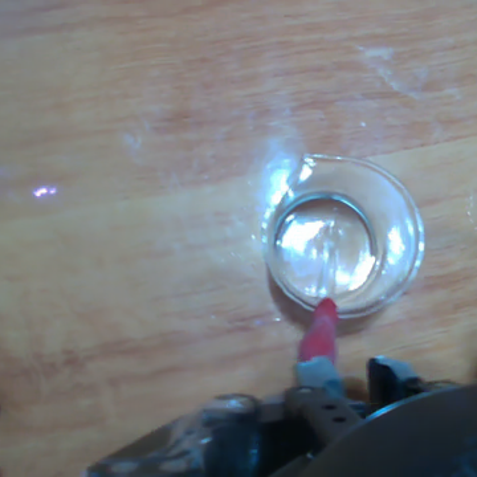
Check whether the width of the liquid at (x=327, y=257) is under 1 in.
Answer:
no
